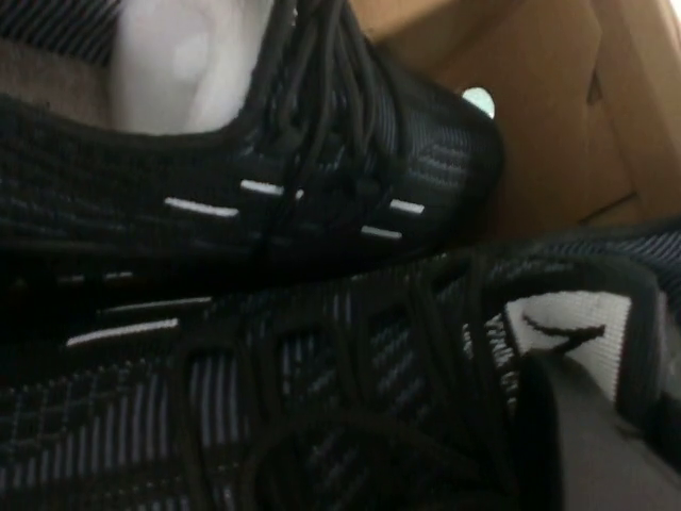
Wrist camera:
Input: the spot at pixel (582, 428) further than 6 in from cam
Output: nope
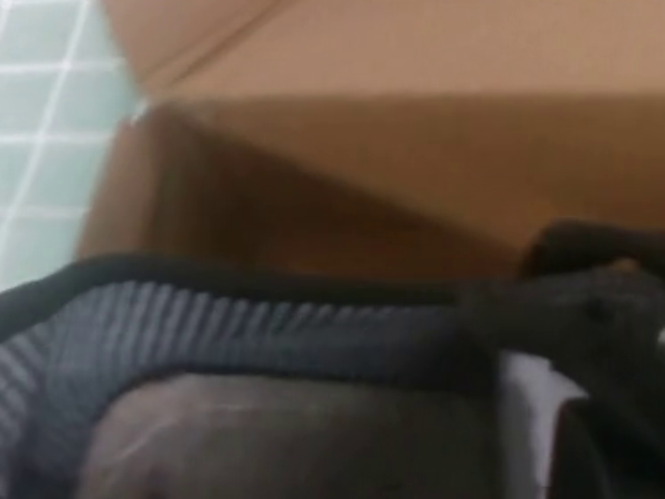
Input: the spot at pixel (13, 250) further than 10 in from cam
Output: yep
